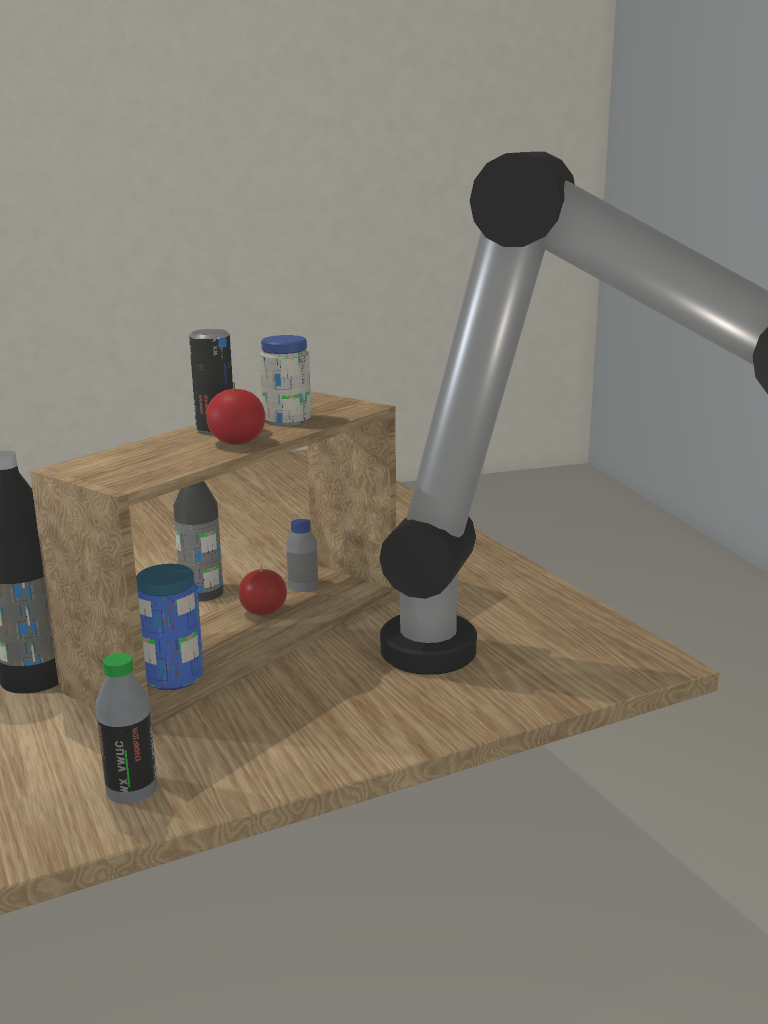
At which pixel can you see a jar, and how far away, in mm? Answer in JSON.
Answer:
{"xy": [285, 379], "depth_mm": 1389}

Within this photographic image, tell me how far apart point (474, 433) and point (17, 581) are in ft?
1.960

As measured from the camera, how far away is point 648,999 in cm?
198.0

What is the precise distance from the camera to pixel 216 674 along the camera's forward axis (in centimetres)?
134.6

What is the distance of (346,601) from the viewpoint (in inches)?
61.20

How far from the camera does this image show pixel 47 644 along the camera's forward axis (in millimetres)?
1325

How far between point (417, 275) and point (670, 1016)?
134.42 inches

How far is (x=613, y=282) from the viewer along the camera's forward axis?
1.168m

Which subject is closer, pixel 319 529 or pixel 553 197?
pixel 553 197

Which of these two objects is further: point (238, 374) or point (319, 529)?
point (238, 374)

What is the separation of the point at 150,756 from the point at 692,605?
112.69 inches

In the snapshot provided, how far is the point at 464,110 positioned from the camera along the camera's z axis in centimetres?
447.8

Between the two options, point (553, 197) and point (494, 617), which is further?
point (494, 617)

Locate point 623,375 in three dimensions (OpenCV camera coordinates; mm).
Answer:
(1118, -637, 4793)

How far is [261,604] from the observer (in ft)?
4.849

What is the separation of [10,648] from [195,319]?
3.312 metres

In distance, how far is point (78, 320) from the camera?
14.150ft

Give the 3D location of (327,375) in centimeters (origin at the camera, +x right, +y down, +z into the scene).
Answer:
(-25.8, -62.4, 469.5)
